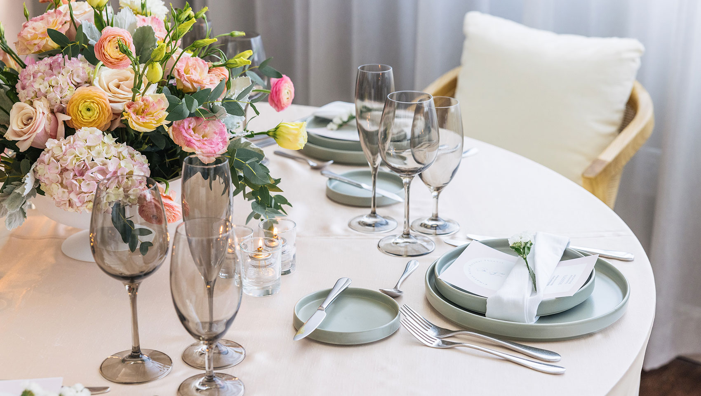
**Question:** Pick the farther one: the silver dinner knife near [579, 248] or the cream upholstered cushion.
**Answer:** cream upholstered cushion

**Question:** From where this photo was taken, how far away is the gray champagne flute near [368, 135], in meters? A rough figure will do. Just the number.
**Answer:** 1.4

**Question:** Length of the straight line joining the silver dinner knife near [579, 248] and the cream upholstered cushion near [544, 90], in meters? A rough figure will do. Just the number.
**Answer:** 0.9

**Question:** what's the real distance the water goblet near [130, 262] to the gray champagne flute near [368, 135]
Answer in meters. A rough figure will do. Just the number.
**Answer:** 0.5

